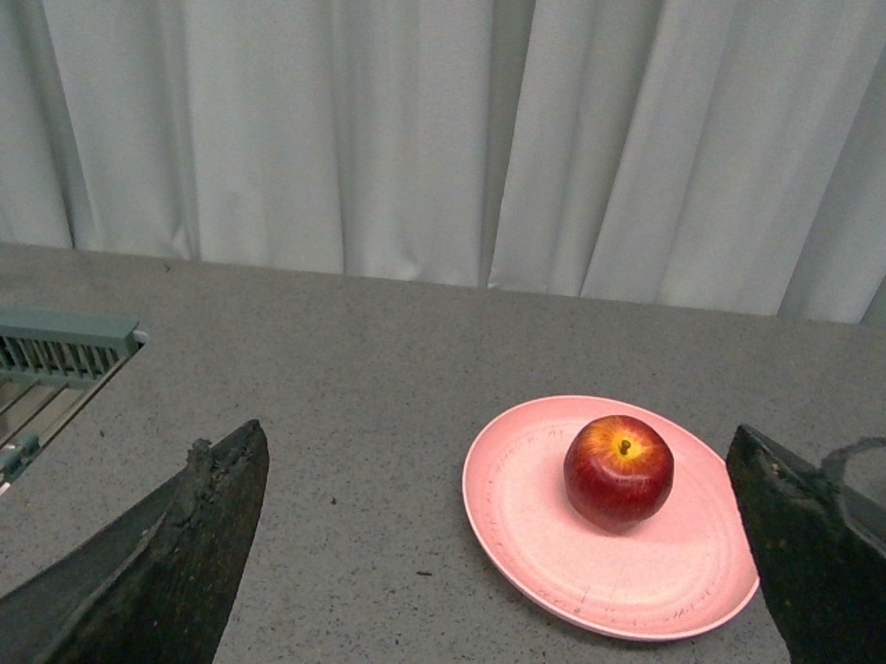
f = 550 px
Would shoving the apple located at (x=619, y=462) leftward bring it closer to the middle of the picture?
yes
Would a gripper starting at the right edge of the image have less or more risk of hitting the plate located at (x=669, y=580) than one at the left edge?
more
